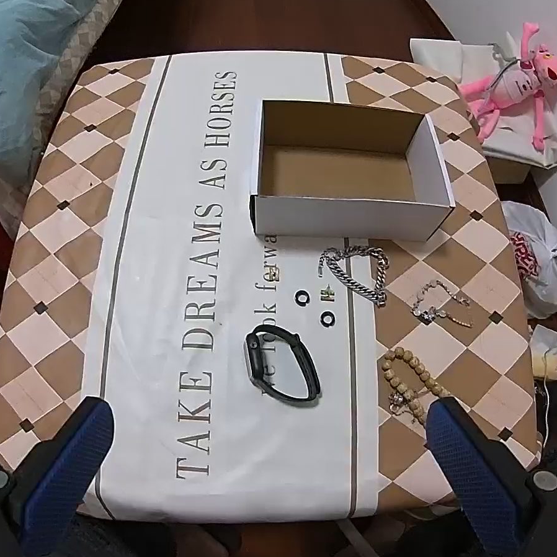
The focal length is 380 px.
Question: If the black smartwatch near (252, 344) marks the destination, how far should the cardboard box near (335, 170) travel left/right, up/down and forward/back as the camera sees it? Give it in cm. Use signs: + is left and down and forward. Format: JSON
Answer: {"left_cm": 8.5, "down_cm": 17.4, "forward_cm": -8.0}

Question: The black smartwatch wider than 2.3 cm? Format: JSON
Answer: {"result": true}

